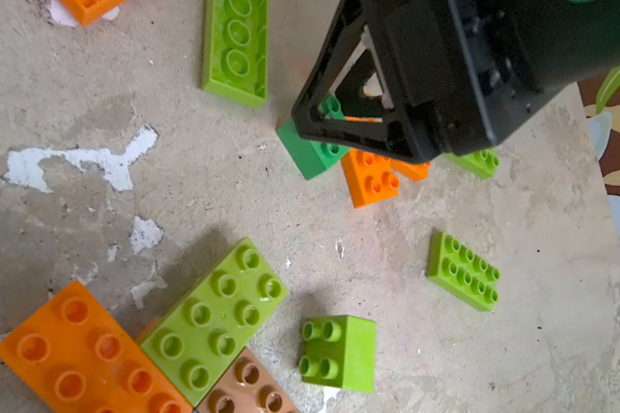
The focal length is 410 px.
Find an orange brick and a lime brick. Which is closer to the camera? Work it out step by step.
Orange brick: pixel (70, 351), depth ≈ 13.8 cm
Lime brick: pixel (216, 318), depth ≈ 16.9 cm
Depths: 13.8 < 16.9
Answer: orange brick
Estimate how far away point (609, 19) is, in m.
0.107
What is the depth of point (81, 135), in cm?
16.9
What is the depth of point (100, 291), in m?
0.164
